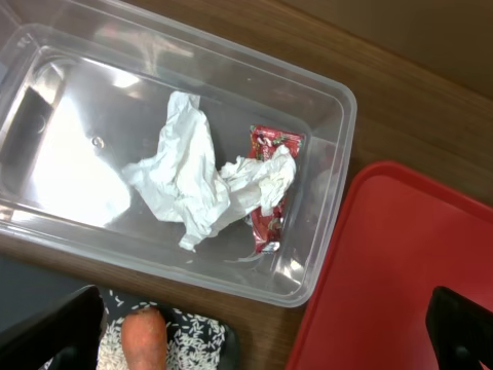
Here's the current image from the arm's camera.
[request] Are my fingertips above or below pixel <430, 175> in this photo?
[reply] Below
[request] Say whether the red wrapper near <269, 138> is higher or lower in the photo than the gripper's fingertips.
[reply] Higher
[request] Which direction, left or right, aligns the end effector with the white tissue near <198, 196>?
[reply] left
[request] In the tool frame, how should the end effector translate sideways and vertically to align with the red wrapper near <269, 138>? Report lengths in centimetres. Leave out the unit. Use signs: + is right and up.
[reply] [0.1, -3.6]
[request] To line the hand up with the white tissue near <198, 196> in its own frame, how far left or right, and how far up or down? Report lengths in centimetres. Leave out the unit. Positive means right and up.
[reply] [-6.3, -7.0]
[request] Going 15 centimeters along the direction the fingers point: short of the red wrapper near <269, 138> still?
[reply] Yep
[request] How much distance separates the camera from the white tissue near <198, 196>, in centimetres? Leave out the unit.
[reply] 30.4
